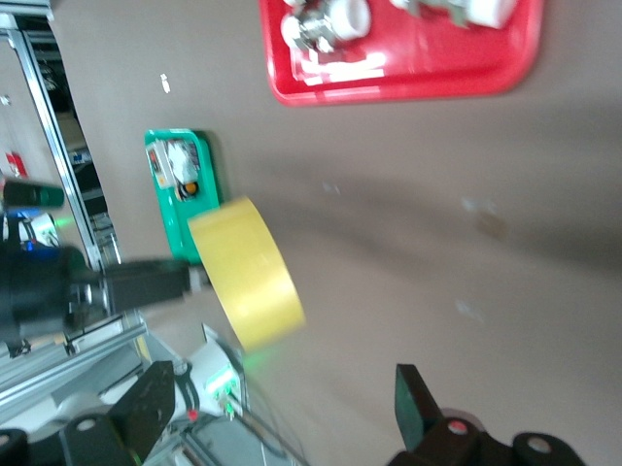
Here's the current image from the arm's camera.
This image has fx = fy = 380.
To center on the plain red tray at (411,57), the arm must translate right.
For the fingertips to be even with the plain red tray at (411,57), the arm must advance 25.2 centimetres.
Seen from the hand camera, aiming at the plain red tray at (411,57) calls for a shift up.
